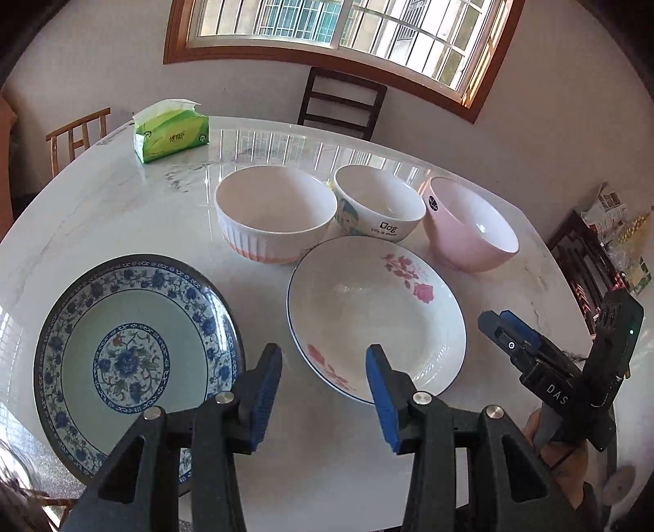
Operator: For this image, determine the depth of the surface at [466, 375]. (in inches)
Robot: 8.4 inches
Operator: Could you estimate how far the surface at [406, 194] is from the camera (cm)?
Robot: 29.8 centimetres
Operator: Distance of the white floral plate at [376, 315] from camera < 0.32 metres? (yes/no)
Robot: yes
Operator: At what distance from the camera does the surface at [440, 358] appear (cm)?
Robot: 20.5 centimetres
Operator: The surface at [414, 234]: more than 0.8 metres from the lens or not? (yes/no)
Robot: no
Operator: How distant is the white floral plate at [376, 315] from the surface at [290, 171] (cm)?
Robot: 17.5 centimetres
